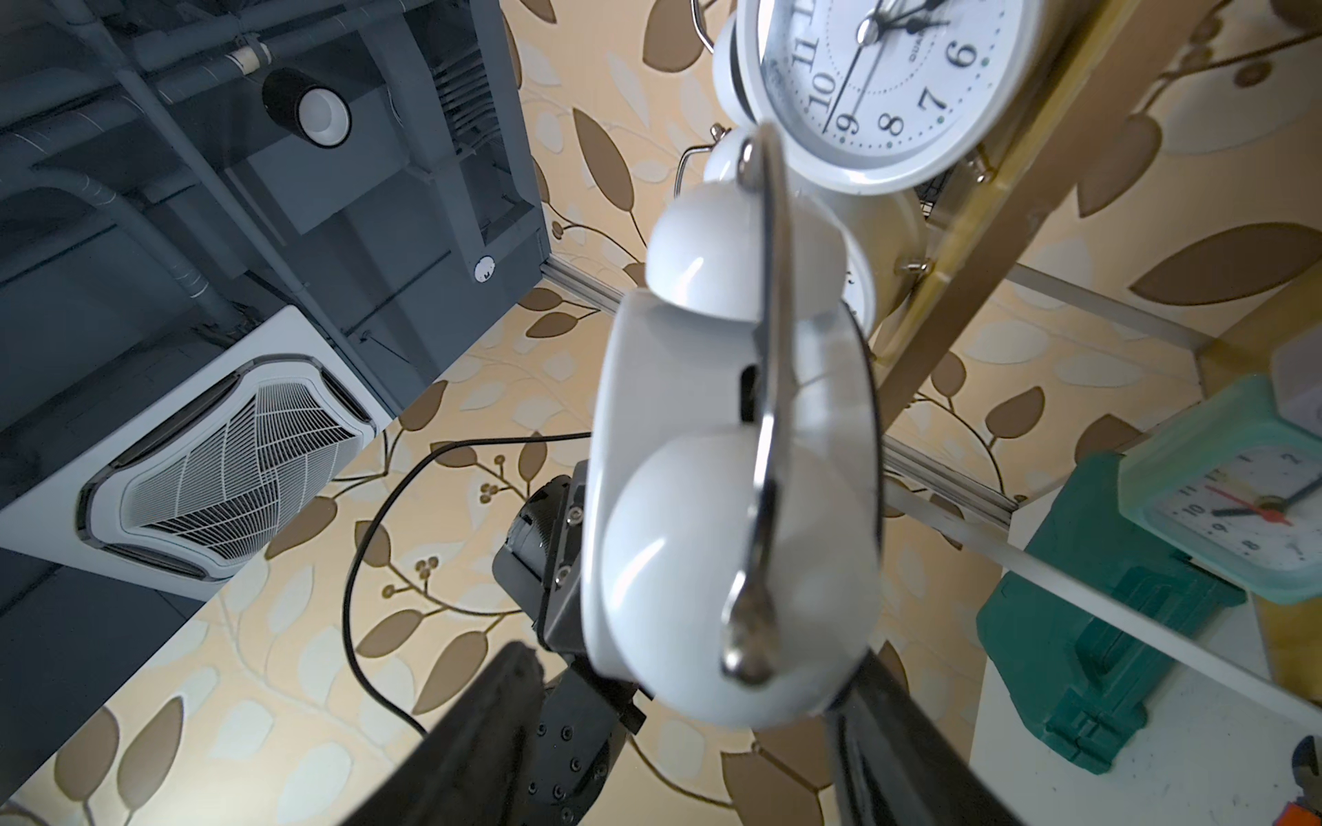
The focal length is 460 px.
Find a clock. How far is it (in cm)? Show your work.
Pixel: (883, 81)
Endpoints: (718, 97), (1012, 97)
Apparent size = 1012 − 718 = 294 px
Actual size ≈ 9.3 cm
Depth = focal length × actual size ÷ apparent size = 460 × 9.3 ÷ 294 = 14.6 cm
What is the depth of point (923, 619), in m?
0.69
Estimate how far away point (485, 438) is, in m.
0.82
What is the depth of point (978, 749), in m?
0.56
